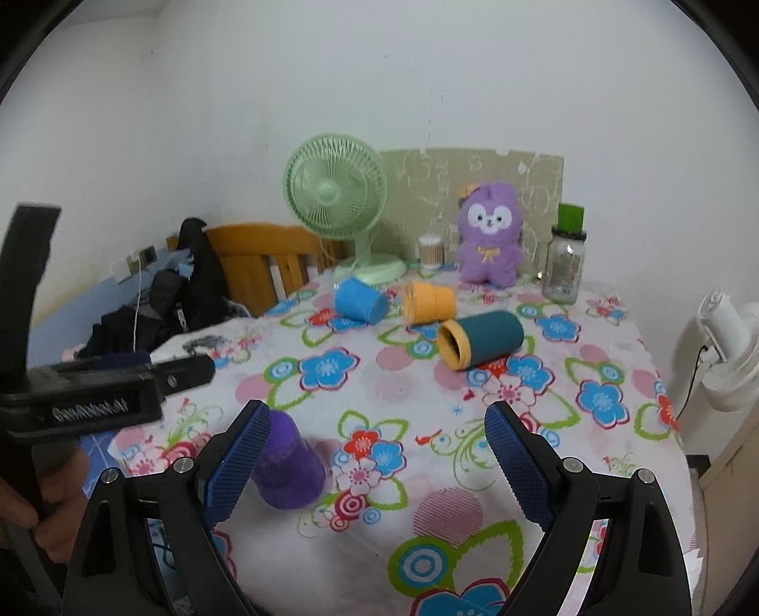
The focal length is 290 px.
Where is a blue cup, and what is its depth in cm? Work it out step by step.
Location: (359, 302)
Edge pixels: (336, 290), (385, 315)
Apparent size = √((385 - 336)² + (315 - 290)²) = 55 px
True size ≈ 9.1 cm
Depth = focal length × true size / apparent size = 290 × 9.1 / 55 = 48.0 cm
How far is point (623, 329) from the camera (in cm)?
38.7
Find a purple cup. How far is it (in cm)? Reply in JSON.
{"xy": [288, 473], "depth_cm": 19.9}
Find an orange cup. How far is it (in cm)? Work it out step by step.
Location: (428, 302)
Edge pixels: (429, 283), (429, 322)
Apparent size = 322 - 283 = 39 px
True size ≈ 6.0 cm
Depth = focal length × true size / apparent size = 290 × 6.0 / 39 = 44.6 cm
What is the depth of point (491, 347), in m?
0.35
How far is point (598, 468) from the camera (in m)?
0.20
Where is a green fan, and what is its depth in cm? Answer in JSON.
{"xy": [336, 178], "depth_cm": 48.5}
